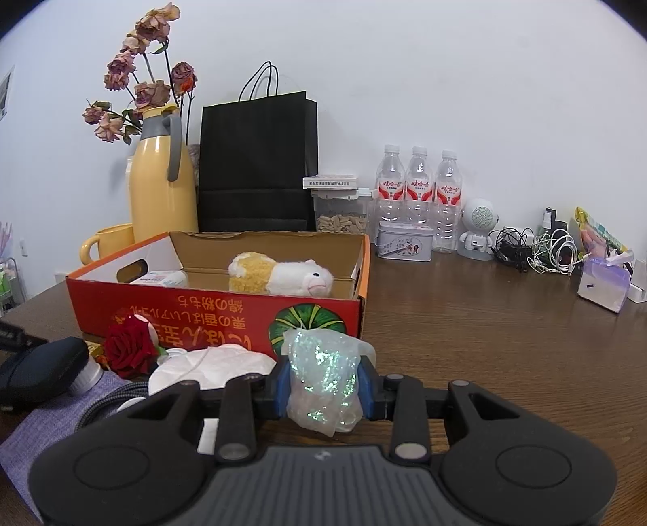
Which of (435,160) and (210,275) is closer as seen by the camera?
(210,275)

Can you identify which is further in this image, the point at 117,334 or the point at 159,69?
the point at 159,69

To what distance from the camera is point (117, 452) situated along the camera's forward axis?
4.6cm

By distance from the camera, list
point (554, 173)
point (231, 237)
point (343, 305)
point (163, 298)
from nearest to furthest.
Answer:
point (343, 305) < point (163, 298) < point (231, 237) < point (554, 173)

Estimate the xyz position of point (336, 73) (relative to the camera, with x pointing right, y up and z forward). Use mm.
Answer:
(30, 505, 565)

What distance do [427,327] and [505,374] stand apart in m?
0.11

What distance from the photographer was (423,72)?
527mm

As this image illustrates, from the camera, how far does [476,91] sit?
51.6 cm

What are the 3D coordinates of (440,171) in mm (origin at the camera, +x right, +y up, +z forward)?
(256, 264, 588)

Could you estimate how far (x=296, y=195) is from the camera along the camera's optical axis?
0.58 metres

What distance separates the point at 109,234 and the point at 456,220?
73.8 centimetres

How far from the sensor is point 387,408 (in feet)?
0.31

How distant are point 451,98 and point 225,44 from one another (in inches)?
23.36

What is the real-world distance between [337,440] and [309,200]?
494 mm

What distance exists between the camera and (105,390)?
7.27 inches

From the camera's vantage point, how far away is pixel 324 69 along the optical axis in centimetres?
56.5

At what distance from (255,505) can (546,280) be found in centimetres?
63.3

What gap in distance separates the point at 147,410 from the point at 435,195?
63.9 centimetres

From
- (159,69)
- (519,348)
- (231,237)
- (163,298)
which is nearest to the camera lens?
(163,298)

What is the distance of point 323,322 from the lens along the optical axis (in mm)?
217

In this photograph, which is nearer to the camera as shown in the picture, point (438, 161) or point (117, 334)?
point (117, 334)

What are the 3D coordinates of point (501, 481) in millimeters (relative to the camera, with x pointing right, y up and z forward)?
(34, -36, 41)

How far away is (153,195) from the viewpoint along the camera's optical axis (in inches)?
18.84
